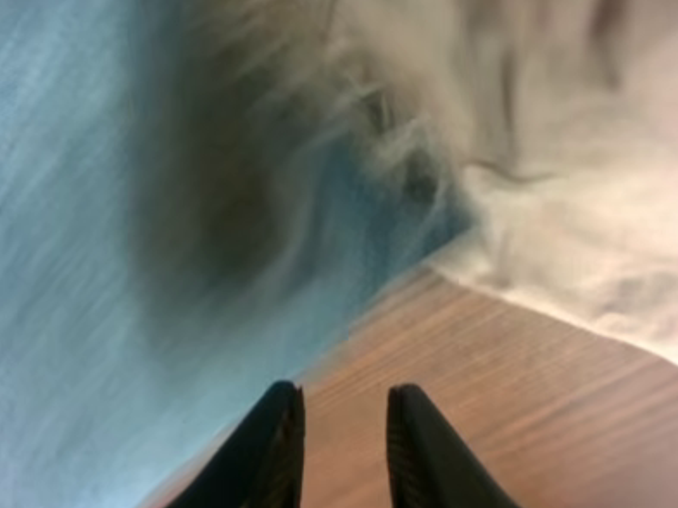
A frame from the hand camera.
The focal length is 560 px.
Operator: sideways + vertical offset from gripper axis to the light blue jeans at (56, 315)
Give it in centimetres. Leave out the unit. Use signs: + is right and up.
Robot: [-8.0, -2.1]
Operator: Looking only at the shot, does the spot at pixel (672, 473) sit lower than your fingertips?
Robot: yes
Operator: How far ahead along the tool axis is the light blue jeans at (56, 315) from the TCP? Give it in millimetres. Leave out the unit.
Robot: 56
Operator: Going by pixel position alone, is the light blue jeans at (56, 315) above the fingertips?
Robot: yes
